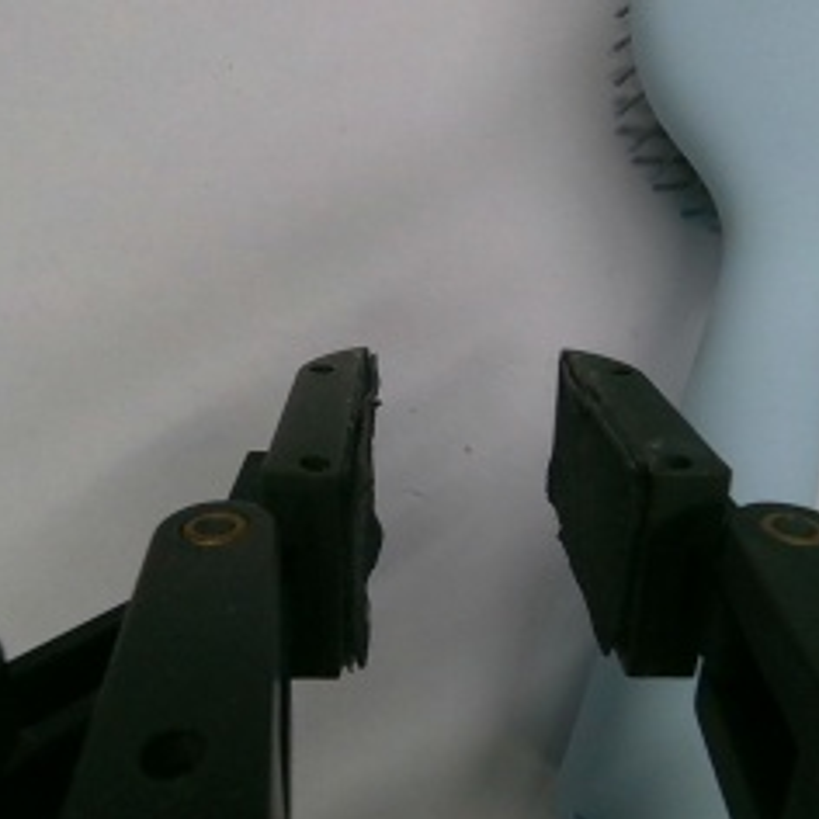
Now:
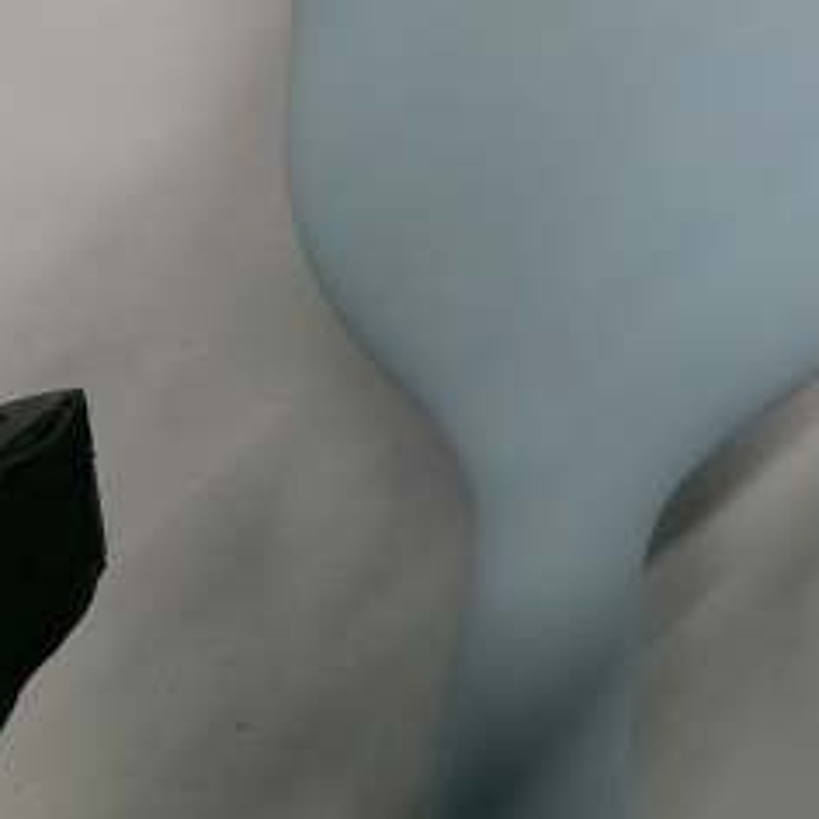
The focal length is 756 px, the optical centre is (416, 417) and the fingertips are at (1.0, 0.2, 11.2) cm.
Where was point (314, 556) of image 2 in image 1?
[545, 330]
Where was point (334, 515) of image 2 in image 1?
[569, 296]
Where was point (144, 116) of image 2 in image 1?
out of view
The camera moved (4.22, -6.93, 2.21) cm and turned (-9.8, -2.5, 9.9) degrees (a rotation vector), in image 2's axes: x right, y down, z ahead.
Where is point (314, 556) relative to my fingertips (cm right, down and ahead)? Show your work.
In image 1: (545, 330)
Lens distortion: small
Without the rotation = (545, 330) rotated by (9.8, 2.5, -9.9) degrees = (555, 169)
Disparity in y = 169 - 556 = -387 px
Pixels from centre = 169 - 417 = -248 px
Depth = (focal length * move down - pixels from centre * move ahead) / disparity = (756 * (-6.93) - (-248) * 2.21) / (-387) = (-5239.08 - (-548.08)) / (-387) = -4691 / (-387) = 12.1 cm
Right of the camera = (x - centre x) * depth / focal length = (314 - 416) * 12.1 / 756 = -1.6 cm
Down from the camera = (y - centre y) * depth / focal length = (556 - 417) * 12.1 / 756 = 2.2 cm
Offset = (right, down, depth) - fingertips = (-1.6, 2.2, 12.1) - (1.0, 0.2, 11.2) = (-2.6, 2.0, 0.9) cm
Would closing now pinch that exact spot? no
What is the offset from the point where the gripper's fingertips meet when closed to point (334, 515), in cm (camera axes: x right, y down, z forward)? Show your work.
In image 1: (569, 296)
Lens distortion: small
Without the rotation = (569, 296) rotated by (9.8, 2.5, -9.9) degrees = (576, 128)
Disparity in y = 128 - 515 = -387 px
Pixels from centre = 128 - 417 = -289 px
Depth = (focal length * move down - pixels from centre * move ahead) / disparity = (756 * (-6.93) - (-289) * 2.21) / (-387) = (-5239.08 - (-638.69)) / (-387) = -4600.39 / (-387) = 11.9 cm
Right of the camera = (x - centre x) * depth / focal length = (334 - 416) * 11.9 / 756 = -1.3 cm
Down from the camera = (y - centre y) * depth / focal length = (515 - 417) * 11.9 / 756 = 1.5 cm
Offset = (right, down, depth) - fingertips = (-1.3, 1.5, 11.9) - (1.0, 0.2, 11.2) = (-2.3, 1.3, 0.7) cm
Would closing now pinch that exact spot? maybe
